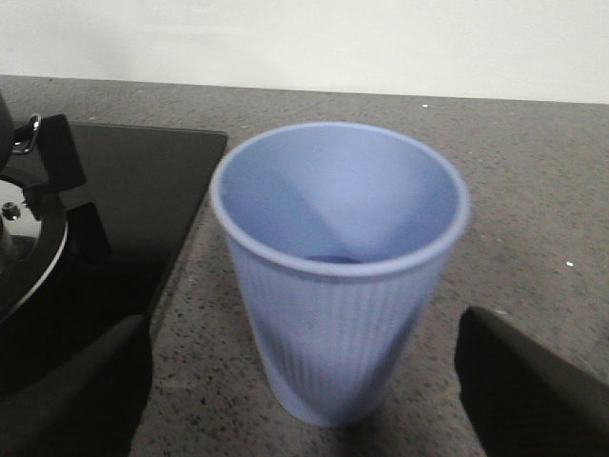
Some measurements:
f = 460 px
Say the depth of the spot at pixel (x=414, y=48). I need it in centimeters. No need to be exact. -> 44 centimetres.
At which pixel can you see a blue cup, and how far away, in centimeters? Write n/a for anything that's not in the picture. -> (x=337, y=275), 13 centimetres
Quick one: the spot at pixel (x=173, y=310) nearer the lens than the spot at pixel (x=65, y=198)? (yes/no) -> Yes.
